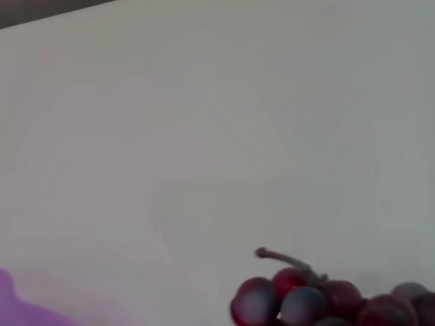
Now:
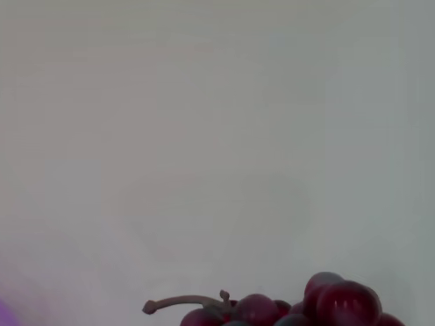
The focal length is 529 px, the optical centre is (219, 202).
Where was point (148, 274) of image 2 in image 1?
[199, 285]
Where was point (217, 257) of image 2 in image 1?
[262, 263]
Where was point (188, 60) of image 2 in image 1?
[214, 76]
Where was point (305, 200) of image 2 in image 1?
[342, 202]
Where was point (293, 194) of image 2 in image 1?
[329, 197]
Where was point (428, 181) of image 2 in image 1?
out of view
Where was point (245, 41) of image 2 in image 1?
[267, 52]
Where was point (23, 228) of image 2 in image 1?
[77, 250]
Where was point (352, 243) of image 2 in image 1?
[391, 239]
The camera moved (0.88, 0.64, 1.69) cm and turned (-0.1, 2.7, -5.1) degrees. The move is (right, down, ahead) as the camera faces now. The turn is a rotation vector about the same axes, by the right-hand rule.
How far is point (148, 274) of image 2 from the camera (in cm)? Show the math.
Match in image 1: (199, 285)
Lens distortion: small
With the camera's turn undone = (199, 285) rotated by (0.1, -2.7, 5.1) degrees = (167, 281)
Parallax in x = 167 - 148 = 19 px
Pixels from centre = 167 - 219 = -52 px
Depth = (focal length * move right - pixels from centre * move ahead) / parallax = (529 * 0.88 - (-52) * 1.69) / 19 = (465.52 - (-87.88)) / 19 = 553.4 / 19 = 29.1 cm
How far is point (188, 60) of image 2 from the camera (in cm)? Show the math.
Match in image 1: (214, 76)
Lens distortion: small
With the camera's turn undone = (214, 76) rotated by (0.1, -2.7, 5.1) degrees = (200, 74)
Parallax in y = 74 - 60 = 14 px
Pixels from centre = 74 - 202 = -128 px
Depth = (focal length * move down - pixels from centre * move ahead) / parallax = (529 * 0.64 - (-128) * 1.69) / 14 = (338.56 - (-216.32)) / 14 = 554.88 / 14 = 39.6 cm
